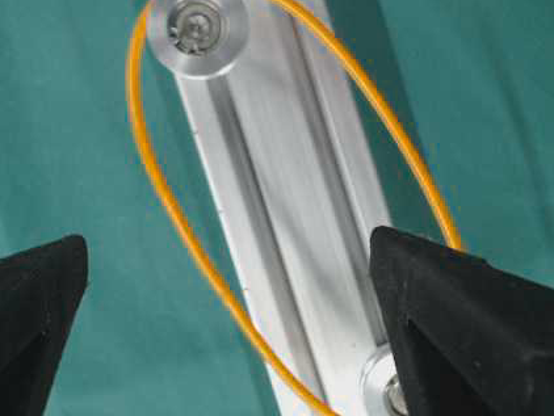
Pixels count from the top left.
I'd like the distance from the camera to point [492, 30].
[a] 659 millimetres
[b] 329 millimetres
b
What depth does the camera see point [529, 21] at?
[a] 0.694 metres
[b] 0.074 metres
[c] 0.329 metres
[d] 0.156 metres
c
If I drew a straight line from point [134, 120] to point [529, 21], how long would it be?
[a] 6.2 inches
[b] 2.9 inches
a
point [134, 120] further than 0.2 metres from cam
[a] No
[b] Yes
b
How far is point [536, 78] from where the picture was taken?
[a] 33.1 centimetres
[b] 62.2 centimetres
a
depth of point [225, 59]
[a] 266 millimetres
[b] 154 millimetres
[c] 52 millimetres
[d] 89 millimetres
a
